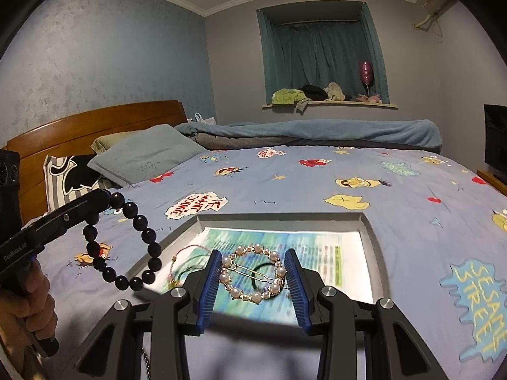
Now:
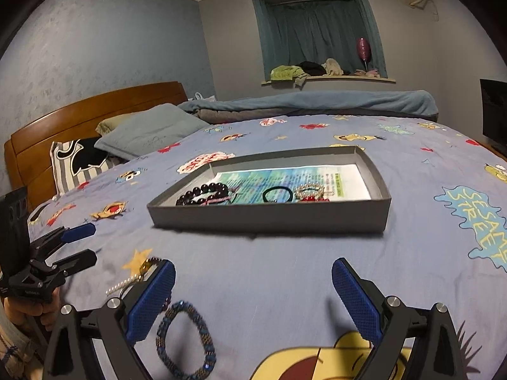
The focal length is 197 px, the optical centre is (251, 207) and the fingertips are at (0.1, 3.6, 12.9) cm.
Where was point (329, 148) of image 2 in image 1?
[331, 213]
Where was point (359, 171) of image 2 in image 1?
[362, 244]
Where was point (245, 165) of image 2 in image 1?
[236, 223]
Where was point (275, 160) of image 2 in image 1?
[270, 222]
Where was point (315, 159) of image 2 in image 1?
[314, 225]
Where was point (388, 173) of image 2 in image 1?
[393, 245]
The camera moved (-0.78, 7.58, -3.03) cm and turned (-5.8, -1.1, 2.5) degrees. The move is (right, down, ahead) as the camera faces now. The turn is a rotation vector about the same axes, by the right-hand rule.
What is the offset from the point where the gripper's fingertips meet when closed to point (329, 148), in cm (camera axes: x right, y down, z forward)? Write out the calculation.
Same point in image 1: (331, 213)
Lens distortion: too large to triangulate
Depth by eye ≈ 30.3 cm
Right of the camera ≈ 13.2 cm
Down from the camera ≈ -10.0 cm
Offset = (right, down, depth) - fingertips = (13.2, -10.0, 30.3) - (0.1, 3.6, 12.9) = (13.1, -13.6, 17.4) cm
Would the fingertips close on that exact spot? no
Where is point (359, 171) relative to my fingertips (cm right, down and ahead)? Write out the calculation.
Same point in image 1: (362, 244)
Lens distortion: too large to triangulate
Depth by eye ≈ 26.5 cm
Right of the camera ≈ 16.6 cm
Down from the camera ≈ -5.6 cm
Offset = (right, down, depth) - fingertips = (16.6, -5.6, 26.5) - (0.1, 3.6, 12.9) = (16.5, -9.2, 13.6) cm
Would the fingertips close on that exact spot? no
